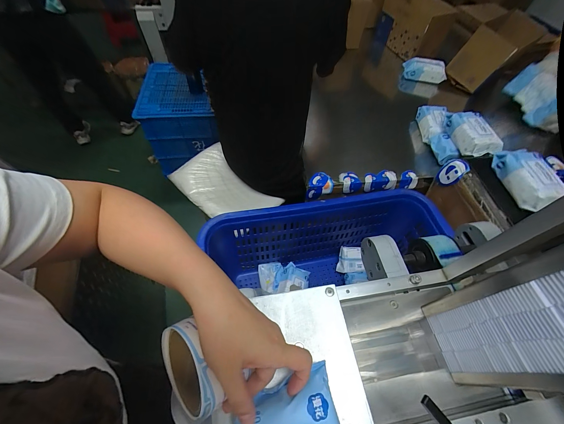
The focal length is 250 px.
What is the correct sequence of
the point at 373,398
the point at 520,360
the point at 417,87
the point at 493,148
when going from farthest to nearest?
the point at 417,87 → the point at 493,148 → the point at 373,398 → the point at 520,360

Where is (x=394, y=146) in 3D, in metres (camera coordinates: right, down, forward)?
(0.600, -0.348, 1.311)

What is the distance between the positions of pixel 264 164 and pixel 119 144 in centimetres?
105.2

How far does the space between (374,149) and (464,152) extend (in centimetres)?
63.3

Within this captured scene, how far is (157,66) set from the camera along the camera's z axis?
1.409 metres

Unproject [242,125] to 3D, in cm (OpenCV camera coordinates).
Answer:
(-21.0, -46.7, 132.7)

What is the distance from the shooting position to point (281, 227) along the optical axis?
30.41 inches

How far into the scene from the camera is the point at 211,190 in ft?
3.105

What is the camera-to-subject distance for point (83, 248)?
284 mm

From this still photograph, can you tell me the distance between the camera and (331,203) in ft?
2.409

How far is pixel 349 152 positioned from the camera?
1.381 metres

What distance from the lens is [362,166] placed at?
4.671ft

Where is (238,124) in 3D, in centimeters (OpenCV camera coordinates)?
(-23.4, -47.1, 132.8)

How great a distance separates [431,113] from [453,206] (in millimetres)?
376

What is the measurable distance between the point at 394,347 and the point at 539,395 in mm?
149

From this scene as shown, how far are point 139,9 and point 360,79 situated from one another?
3.883 ft

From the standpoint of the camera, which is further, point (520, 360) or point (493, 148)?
point (493, 148)

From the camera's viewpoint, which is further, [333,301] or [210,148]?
[210,148]

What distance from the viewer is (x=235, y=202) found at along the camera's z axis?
93.0 centimetres

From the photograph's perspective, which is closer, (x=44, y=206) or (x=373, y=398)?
(x=44, y=206)

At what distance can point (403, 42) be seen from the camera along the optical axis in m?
1.142

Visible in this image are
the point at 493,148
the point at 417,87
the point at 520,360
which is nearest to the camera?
the point at 520,360

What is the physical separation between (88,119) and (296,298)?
6.593ft
